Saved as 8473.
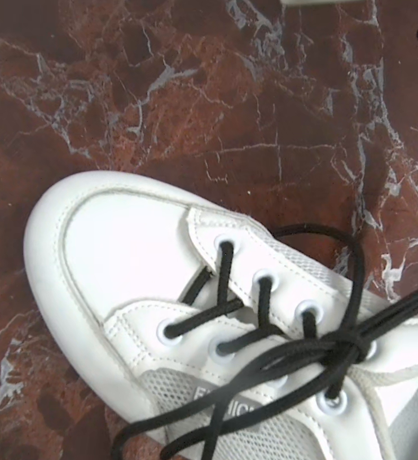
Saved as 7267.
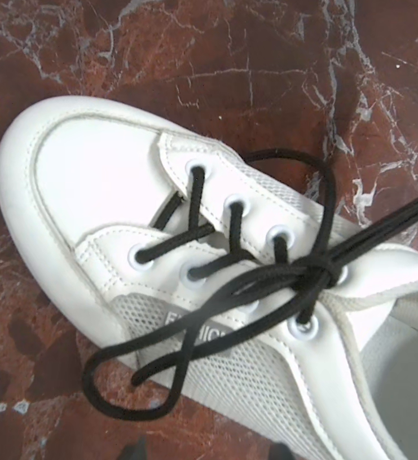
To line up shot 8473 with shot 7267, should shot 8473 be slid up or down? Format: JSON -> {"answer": "up"}
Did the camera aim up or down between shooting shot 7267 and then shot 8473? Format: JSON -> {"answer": "up"}
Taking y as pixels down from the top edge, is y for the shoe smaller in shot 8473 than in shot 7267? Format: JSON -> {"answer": "no"}
